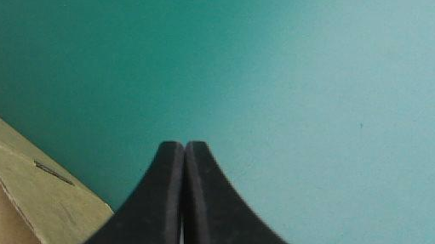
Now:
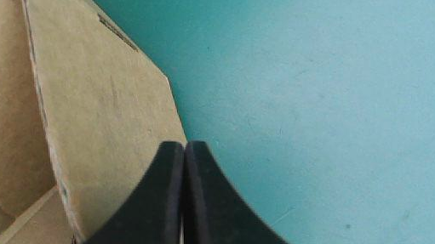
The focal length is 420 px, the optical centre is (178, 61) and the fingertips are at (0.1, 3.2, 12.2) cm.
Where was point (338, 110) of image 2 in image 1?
[266, 212]
